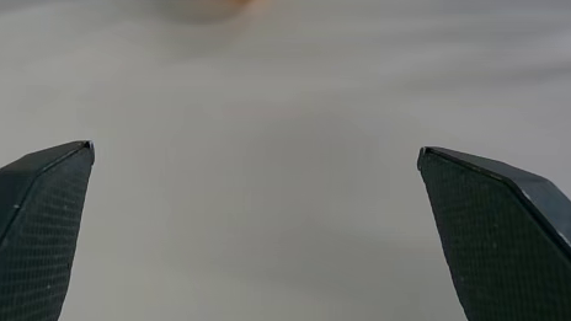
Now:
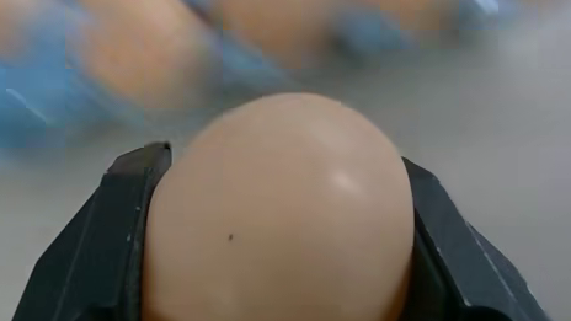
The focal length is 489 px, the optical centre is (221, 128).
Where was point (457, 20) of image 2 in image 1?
out of view
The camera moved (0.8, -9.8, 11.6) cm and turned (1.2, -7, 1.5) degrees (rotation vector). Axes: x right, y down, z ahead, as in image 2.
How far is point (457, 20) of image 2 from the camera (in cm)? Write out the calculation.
Same point in image 1: out of view, so can't triangulate
Estimated depth ≈ 16.6 cm
